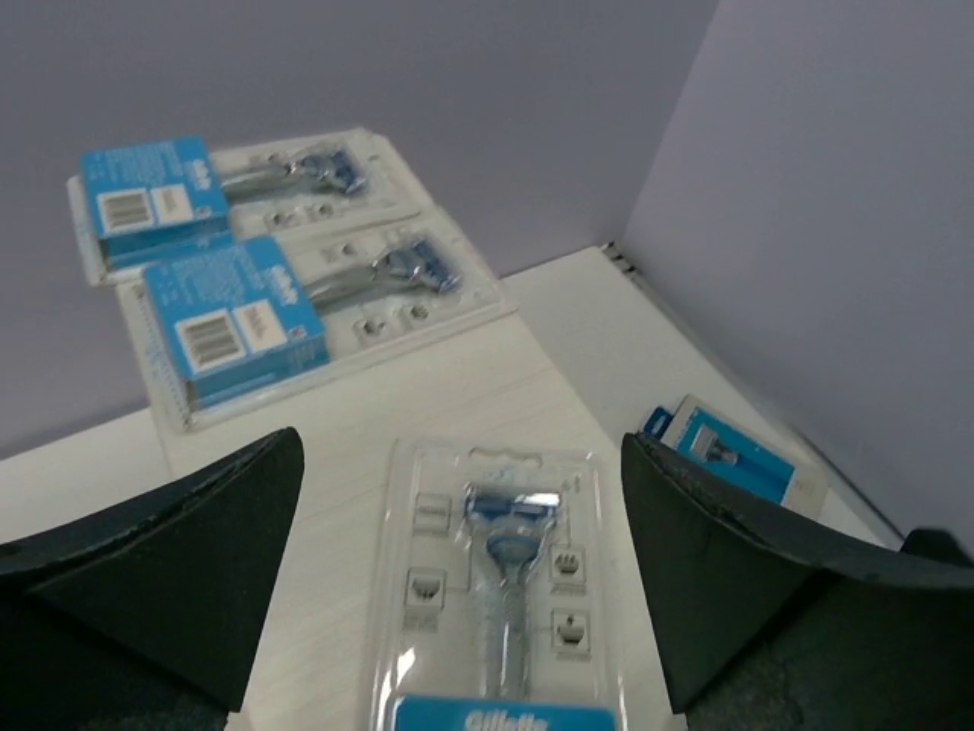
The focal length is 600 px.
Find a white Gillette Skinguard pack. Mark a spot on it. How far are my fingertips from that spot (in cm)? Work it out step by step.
Where the fingertips would meet: at (463, 441), depth ≈ 14.9 cm
White Gillette Skinguard pack: at (492, 623), depth ≈ 24.3 cm
Ahead = object depth − fingertip depth = 24.3 − 14.9 = 9.4 cm
Right of the fingertips ≈ 0.8 cm
Down from the fingertips ≈ 8.5 cm
Total distance = √(ahead² + right² + down²) = √(9.4² + 0.8² + 8.5²) = 12.7 cm
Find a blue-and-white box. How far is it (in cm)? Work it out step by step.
Pixel: (241, 328)
Edges: (164, 342), (303, 292)
Span in pixels = √((303 − 164)² + (342 − 292)²) = 148 px
Real span ≈ 6.9 cm
Distance = focal length × real span ÷ span in pixels = 600 × 6.9 ÷ 148 = 28.0 cm
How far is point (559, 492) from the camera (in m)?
0.283
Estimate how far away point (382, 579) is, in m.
0.248
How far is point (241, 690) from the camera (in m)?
0.112
